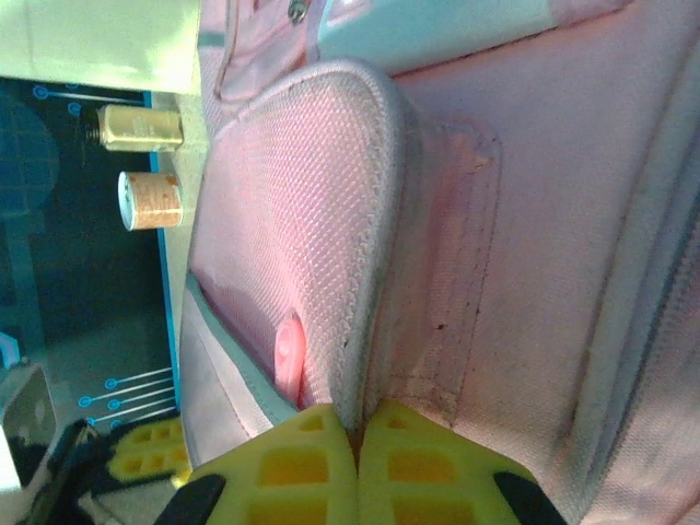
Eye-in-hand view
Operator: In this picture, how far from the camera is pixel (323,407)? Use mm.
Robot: roughly 87 mm
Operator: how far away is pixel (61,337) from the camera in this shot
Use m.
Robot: roughly 0.644 m
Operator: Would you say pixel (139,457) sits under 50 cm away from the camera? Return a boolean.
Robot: true
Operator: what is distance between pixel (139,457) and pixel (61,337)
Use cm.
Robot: roughly 53.9 cm
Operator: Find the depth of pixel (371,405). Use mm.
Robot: roughly 85 mm
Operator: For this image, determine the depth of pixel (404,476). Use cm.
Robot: roughly 7.0 cm
